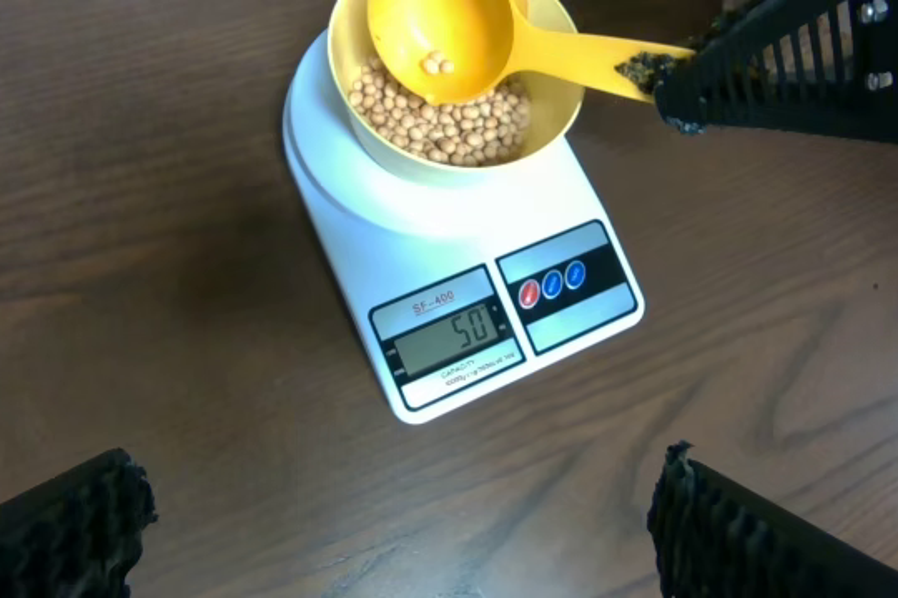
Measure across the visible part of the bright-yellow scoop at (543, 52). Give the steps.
Actual size ~ 12.5 cm
Endpoints: (378, 52), (692, 52)
Size in pixels = 692 - 378 = 314 px
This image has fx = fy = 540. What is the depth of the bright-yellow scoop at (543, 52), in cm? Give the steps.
Distance from the camera = focal length * actual size / size in pixels = 540 * 12.5 / 314 = 21.5 cm
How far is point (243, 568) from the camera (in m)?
0.250
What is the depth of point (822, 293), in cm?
33.0
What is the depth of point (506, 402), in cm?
28.7
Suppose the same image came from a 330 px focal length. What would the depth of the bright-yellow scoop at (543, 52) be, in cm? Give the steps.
Distance from the camera = focal length * actual size / size in pixels = 330 * 12.5 / 314 = 13.1 cm
